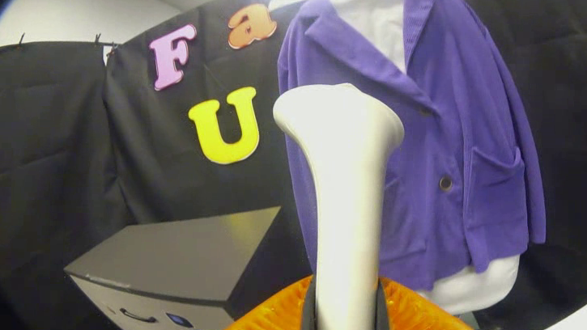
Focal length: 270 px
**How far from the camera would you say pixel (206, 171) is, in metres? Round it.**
1.05 m

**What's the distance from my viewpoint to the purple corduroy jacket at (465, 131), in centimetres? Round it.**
32 cm

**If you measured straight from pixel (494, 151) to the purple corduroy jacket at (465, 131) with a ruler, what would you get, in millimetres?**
60 mm

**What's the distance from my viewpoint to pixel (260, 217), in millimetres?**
499 mm

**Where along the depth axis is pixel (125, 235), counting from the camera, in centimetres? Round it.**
60 cm

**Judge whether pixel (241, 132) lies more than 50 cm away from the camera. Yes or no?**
Yes

